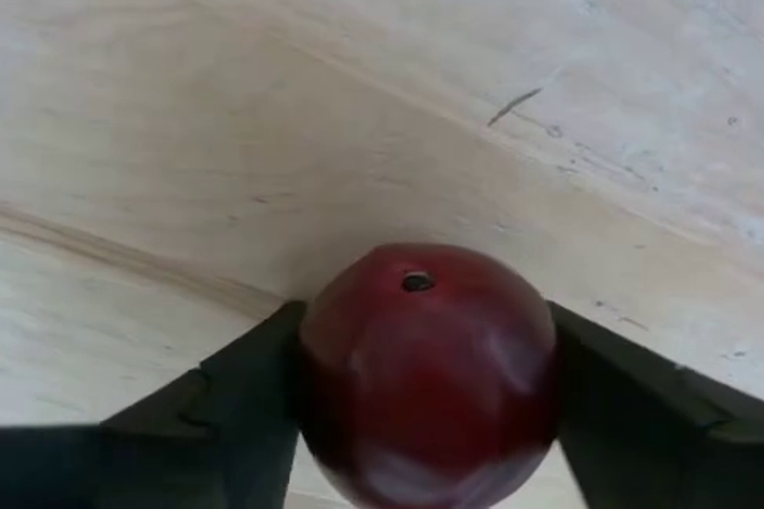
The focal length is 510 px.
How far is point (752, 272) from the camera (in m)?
0.137
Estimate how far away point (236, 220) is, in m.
0.100
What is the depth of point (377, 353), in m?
0.078
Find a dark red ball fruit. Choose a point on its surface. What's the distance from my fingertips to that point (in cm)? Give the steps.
Where the fingertips would meet: at (416, 318), depth: about 11.0 cm
Dark red ball fruit: at (431, 399), depth: about 7.7 cm
Ahead = object depth - fingertip depth = 7.7 - 11.0 = -3.3 cm
Right of the fingertips: about -0.1 cm
Down from the fingertips: about 0.6 cm
Straight-line distance = sqrt(ahead^2 + right^2 + down^2) = sqrt((-3.3)^2 + (-0.1)^2 + 0.6^2) = 3.4 cm
